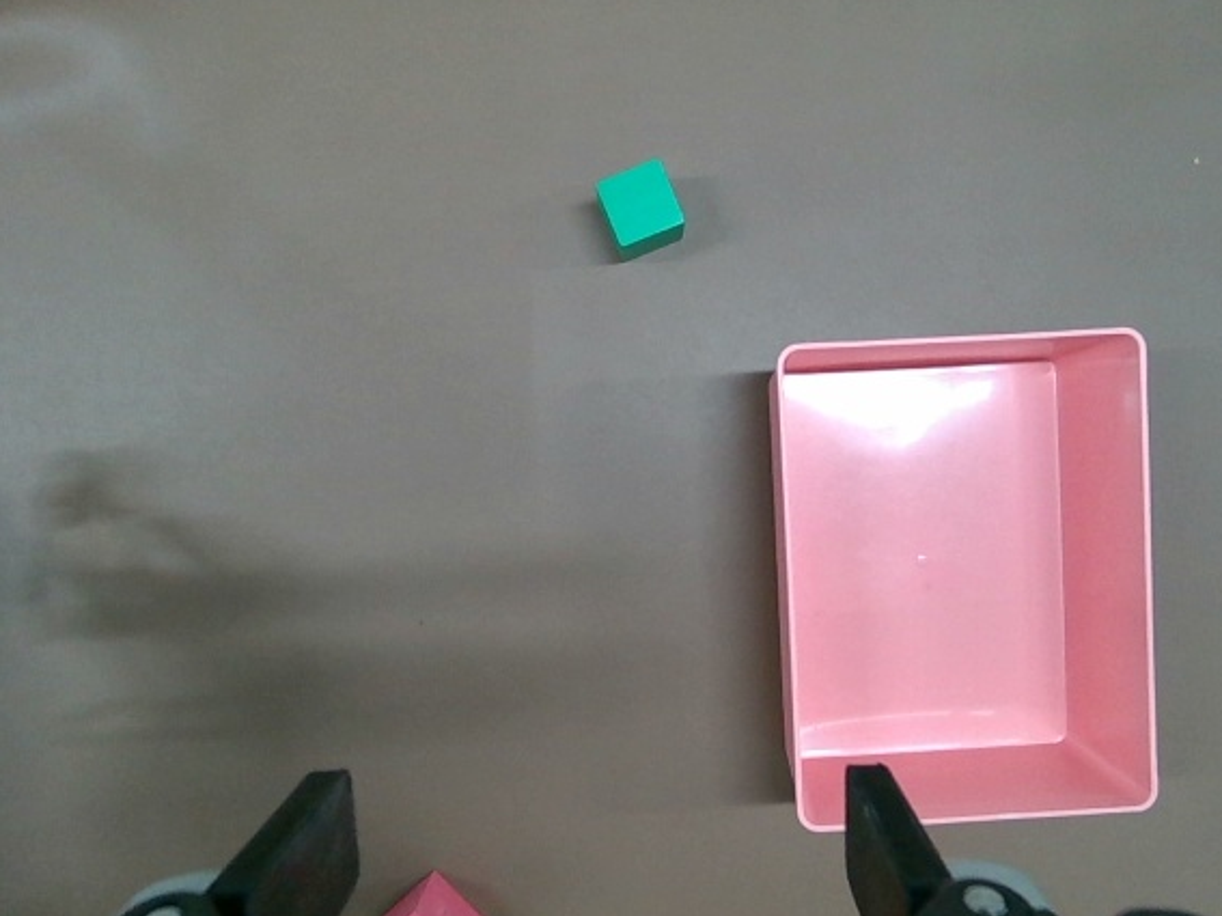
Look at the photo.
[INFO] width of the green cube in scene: 5 centimetres
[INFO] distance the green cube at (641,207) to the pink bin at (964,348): 24 centimetres
